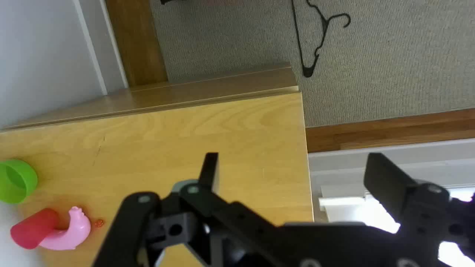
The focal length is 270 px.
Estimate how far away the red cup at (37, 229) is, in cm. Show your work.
Physical size ~ 6.8 cm
Edges: (29, 216), (43, 239)
Apparent size = sqrt((43 - 29)**2 + (239 - 216)**2) = 27 px
Distance = focal length * physical size / apparent size = 270 * 6.8 / 27 = 68.0 cm
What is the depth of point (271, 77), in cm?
80.7
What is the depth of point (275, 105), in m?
0.562
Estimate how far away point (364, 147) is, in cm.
134.1
